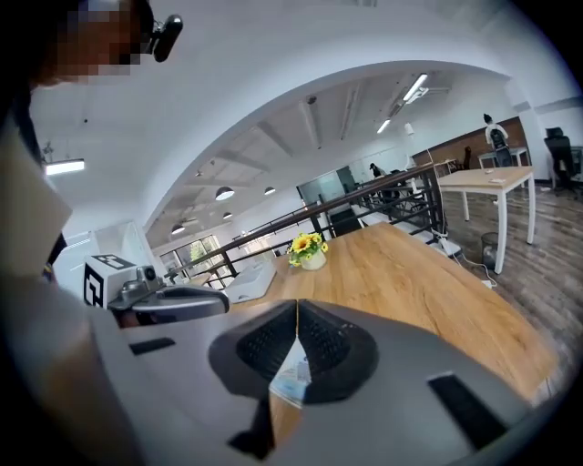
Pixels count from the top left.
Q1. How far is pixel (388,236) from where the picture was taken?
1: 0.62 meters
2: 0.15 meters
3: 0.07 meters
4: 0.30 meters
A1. 1: 0.62 meters

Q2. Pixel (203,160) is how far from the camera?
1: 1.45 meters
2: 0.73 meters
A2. 1: 1.45 meters

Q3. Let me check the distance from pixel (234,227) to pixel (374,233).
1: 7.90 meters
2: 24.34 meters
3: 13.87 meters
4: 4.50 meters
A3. 1: 7.90 meters

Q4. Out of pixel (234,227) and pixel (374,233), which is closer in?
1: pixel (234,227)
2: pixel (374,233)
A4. 2: pixel (374,233)

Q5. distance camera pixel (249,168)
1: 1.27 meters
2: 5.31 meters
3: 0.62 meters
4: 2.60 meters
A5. 2: 5.31 meters

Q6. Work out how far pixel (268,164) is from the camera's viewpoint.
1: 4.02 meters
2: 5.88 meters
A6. 2: 5.88 meters

